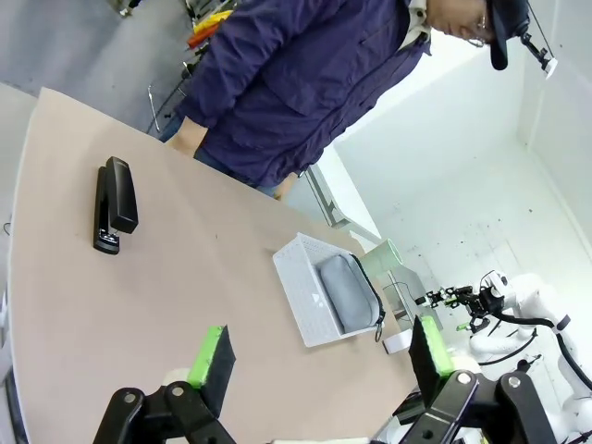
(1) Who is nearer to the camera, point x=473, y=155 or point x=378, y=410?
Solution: point x=378, y=410
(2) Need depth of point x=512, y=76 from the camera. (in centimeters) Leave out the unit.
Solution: 230.3
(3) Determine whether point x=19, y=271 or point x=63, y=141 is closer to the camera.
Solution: point x=19, y=271
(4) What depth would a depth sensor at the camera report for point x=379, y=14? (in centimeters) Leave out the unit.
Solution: 52.3
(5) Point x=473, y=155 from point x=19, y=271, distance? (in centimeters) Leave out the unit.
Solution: 396.3
